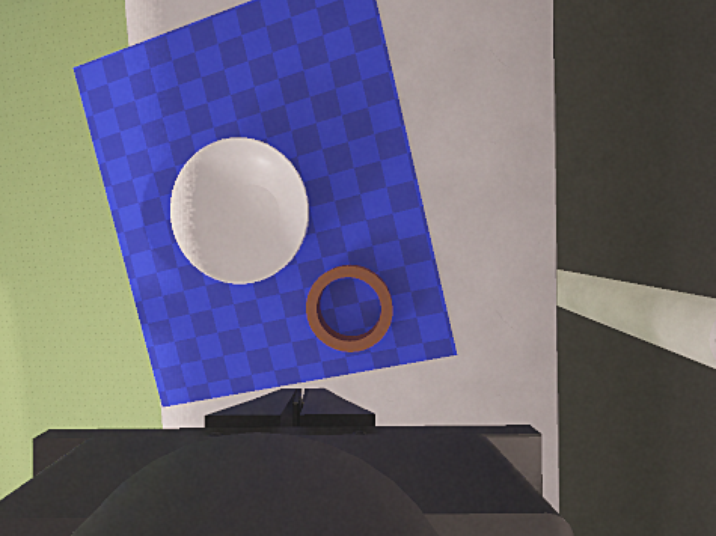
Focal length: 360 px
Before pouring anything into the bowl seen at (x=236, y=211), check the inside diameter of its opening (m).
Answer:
0.162
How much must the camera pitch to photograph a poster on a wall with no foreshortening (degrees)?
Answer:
83
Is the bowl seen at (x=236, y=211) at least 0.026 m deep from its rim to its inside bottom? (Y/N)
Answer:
Y.
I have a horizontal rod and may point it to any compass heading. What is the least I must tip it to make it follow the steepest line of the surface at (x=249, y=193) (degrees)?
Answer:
1
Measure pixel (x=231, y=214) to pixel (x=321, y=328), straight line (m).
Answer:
0.184
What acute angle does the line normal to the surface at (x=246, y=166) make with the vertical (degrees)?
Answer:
29
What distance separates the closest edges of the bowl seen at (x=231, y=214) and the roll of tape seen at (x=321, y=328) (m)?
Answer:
0.038
